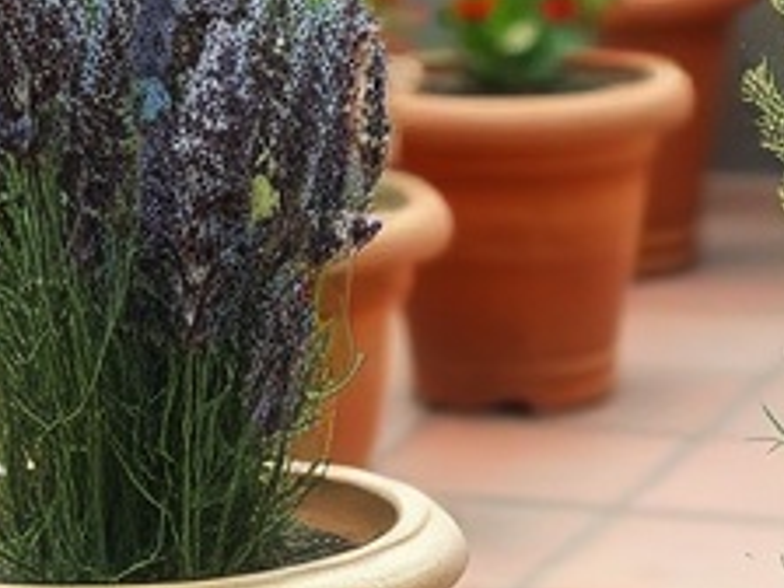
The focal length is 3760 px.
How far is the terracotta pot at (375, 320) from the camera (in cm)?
473.8
